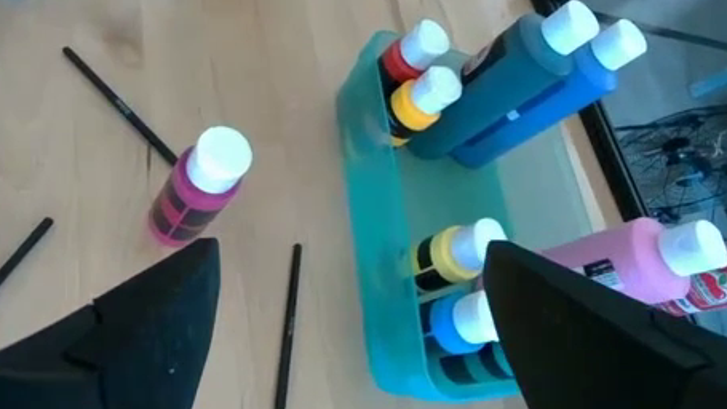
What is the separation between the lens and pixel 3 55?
0.29m

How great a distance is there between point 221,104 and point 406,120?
131 mm

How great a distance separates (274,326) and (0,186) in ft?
0.58

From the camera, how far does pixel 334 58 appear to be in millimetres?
436

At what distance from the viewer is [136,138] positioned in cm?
31.7

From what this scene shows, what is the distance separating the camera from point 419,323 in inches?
11.86

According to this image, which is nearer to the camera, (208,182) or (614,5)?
(208,182)

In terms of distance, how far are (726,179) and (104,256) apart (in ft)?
6.62

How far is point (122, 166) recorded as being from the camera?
305 mm

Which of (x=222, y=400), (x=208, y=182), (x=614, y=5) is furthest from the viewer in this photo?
(x=614, y=5)

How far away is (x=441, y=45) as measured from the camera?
352mm

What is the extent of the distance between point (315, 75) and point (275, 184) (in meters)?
0.11

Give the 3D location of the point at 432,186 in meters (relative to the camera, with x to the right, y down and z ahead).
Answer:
(0.056, -0.016, 0.443)

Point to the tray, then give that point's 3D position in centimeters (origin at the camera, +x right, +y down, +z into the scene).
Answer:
(379,281), at (0.9, 5.0, 34.3)

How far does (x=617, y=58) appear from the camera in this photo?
1.191ft

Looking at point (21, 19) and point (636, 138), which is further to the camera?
point (636, 138)

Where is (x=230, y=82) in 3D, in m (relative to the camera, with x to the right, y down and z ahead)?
(-0.098, -0.090, 0.371)

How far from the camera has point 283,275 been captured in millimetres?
340
